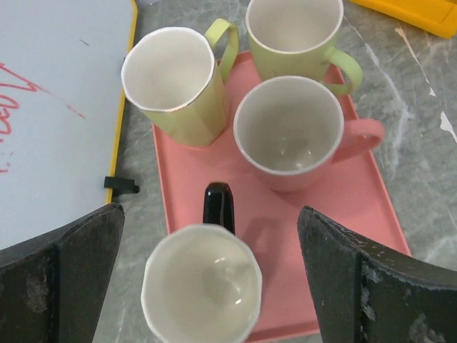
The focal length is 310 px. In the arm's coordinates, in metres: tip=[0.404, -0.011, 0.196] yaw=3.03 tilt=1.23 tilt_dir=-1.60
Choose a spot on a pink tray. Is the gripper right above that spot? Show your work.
Pink tray: at (357, 205)
Where the gripper would land: (231, 230)
Error right in the picture ≈ 0.106 m
Error up in the picture ≈ 0.039 m
Picture right, in the arm's axes = (cos(yaw), sin(yaw)) = (cos(3.03), sin(3.03)) = (-0.994, 0.111)
Picture up, in the arm's axes = (-sin(yaw), cos(yaw)) = (-0.111, -0.994)
Move = error right × picture right + error up × picture up = 0.106 × (-0.994, 0.111) + 0.039 × (-0.111, -0.994) = (-0.110, -0.027) m
New position = tip + move = (0.404, -0.011) + (-0.110, -0.027) = (0.294, -0.038) m
Distance to move = √((-0.110)² + (-0.027)²) = 0.113 m
Lined up (within 0.02 m)? 0.113 ≥ 0.02, so no
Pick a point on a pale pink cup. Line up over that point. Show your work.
Pale pink cup: at (294, 136)
Where the gripper would land: (231, 230)
Error right in the picture ≈ 0.049 m
Error up in the picture ≈ 0.105 m
Picture right, in the arm's axes = (cos(yaw), sin(yaw)) = (cos(3.03), sin(3.03)) = (-0.994, 0.111)
Picture up, in the arm's axes = (-sin(yaw), cos(yaw)) = (-0.111, -0.994)
Move = error right × picture right + error up × picture up = 0.049 × (-0.994, 0.111) + 0.105 × (-0.111, -0.994) = (-0.060, -0.099) m
New position = tip + move = (0.404, -0.011) + (-0.060, -0.099) = (0.344, -0.110) m
Distance to move = √((-0.060)² + (-0.099)²) = 0.116 m
Lined up to begin with (within 0.02 m)? 0.116 ≥ 0.02, so no
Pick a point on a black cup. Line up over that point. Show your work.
Black cup: at (218, 206)
Where the gripper would land: (231, 230)
Error right in the picture ≈ -0.012 m
Error up in the picture ≈ 0.019 m
Picture right, in the arm's axes = (cos(yaw), sin(yaw)) = (cos(3.03), sin(3.03)) = (-0.994, 0.111)
Picture up, in the arm's axes = (-sin(yaw), cos(yaw)) = (-0.111, -0.994)
Move = error right × picture right + error up × picture up = -0.012 × (-0.994, 0.111) + 0.019 × (-0.111, -0.994) = (0.010, -0.020) m
New position = tip + move = (0.404, -0.011) + (0.010, -0.020) = (0.414, -0.031) m
Distance to move = √(0.010² + (-0.020)²) = 0.022 m
Lined up to begin with (within 0.02 m)? 0.022 ≥ 0.02, so no
